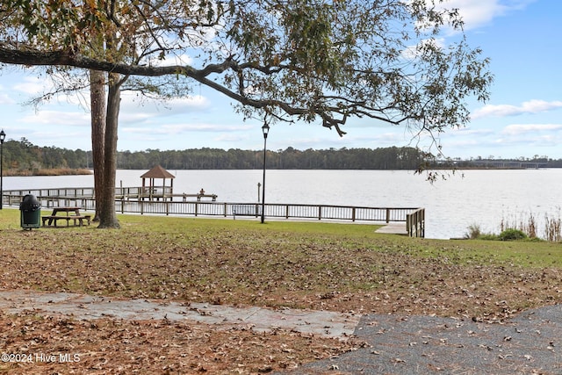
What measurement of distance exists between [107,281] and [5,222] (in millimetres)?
14386

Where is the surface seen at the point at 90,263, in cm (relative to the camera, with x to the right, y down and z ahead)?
(-415, 167, 1245)

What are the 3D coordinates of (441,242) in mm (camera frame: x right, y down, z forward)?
(5729, 1978, 20375)

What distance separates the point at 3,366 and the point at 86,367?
84cm

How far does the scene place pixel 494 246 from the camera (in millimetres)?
19297

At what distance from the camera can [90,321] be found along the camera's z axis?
739cm

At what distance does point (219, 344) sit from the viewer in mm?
6445

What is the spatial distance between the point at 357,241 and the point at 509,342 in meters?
11.7

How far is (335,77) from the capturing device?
957 cm

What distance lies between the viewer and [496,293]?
978 centimetres

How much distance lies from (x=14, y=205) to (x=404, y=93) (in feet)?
111

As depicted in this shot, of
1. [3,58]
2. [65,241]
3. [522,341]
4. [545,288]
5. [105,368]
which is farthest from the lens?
[65,241]

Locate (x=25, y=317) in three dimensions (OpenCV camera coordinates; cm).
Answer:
(-340, 173, 760)

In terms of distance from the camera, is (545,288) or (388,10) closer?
(545,288)

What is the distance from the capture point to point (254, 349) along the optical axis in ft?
20.6

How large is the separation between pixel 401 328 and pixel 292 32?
193 inches

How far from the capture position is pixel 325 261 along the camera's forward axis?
13.2 meters

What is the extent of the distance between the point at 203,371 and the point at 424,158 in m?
8.86

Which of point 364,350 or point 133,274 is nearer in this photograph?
point 364,350

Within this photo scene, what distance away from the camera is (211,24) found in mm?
10789

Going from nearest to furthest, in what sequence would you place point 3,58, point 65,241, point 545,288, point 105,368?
point 105,368
point 3,58
point 545,288
point 65,241

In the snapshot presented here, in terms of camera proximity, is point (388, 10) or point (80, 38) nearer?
point (80, 38)

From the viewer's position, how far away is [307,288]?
10078 millimetres
